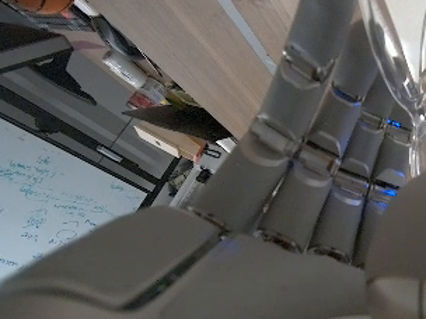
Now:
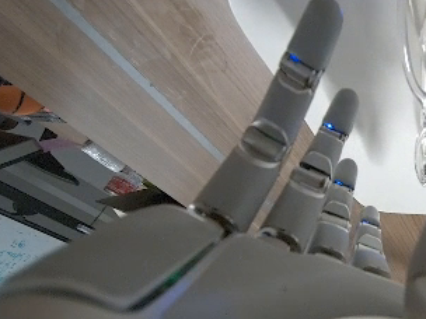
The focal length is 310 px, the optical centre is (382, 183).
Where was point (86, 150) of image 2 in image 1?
[107, 61]
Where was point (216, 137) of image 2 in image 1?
[259, 24]
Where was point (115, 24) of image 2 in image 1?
out of view
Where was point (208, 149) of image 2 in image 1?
[248, 39]
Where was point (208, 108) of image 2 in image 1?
out of view
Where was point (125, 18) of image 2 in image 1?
out of view
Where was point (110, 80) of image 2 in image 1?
out of view
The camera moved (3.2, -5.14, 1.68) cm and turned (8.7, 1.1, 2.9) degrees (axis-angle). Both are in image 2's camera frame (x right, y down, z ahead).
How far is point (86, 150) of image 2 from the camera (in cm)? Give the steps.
In image 1: (107, 61)
Lens distortion: small, but non-square pixels can throw off triangulation
Depth: about 83.8 cm
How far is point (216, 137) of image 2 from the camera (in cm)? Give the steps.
In image 1: (259, 24)
Lens distortion: small, but non-square pixels can throw off triangulation
Depth: about 32.0 cm
